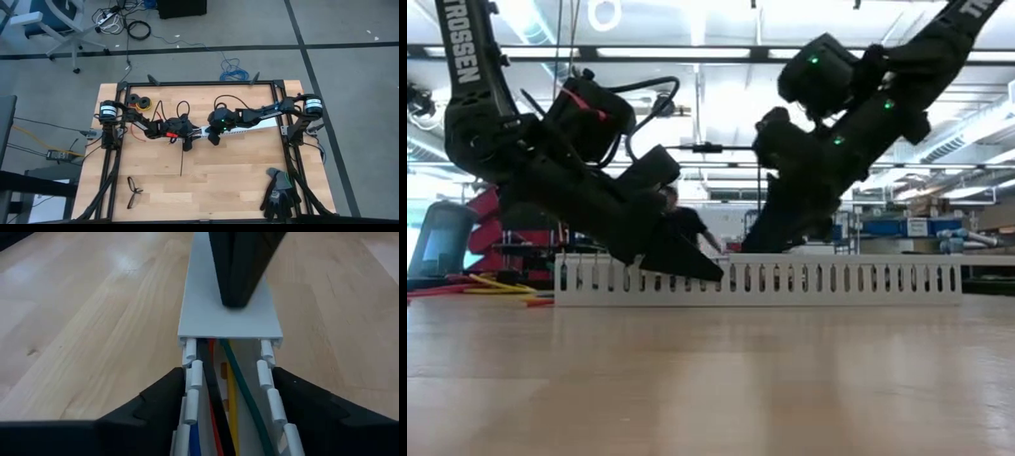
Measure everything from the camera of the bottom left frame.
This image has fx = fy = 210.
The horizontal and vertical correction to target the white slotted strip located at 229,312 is 0.0 cm to the left and 3.0 cm up.
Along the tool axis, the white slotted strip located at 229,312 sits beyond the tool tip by 1.4 cm.
